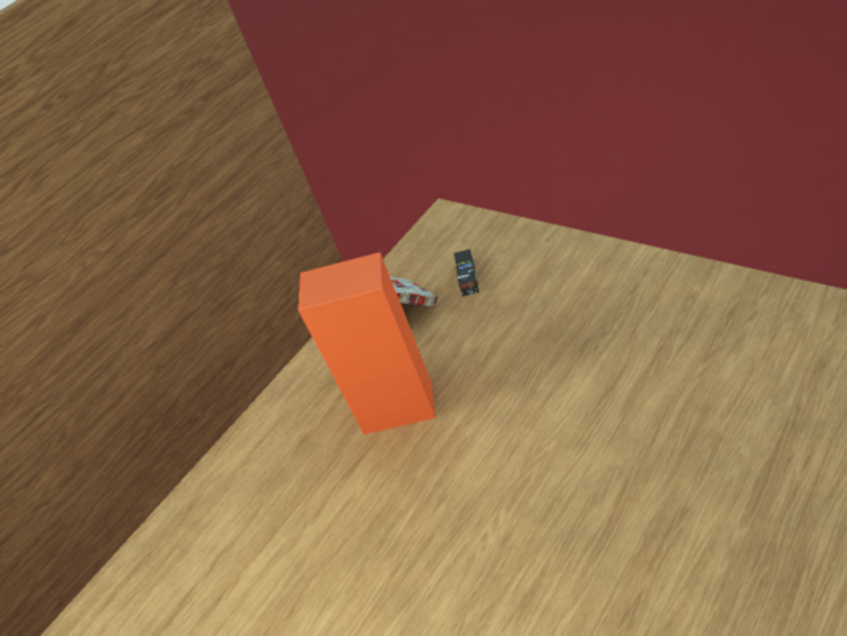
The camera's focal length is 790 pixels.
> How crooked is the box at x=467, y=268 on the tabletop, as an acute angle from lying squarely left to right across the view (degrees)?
86
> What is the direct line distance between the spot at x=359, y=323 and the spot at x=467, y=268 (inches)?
12.4
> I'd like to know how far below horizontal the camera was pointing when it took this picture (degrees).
43
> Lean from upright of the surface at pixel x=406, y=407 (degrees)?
0
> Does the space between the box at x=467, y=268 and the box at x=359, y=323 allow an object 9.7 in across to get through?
nope
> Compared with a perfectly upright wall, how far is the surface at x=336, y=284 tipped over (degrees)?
90
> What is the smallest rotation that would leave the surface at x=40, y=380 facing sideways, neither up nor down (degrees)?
0
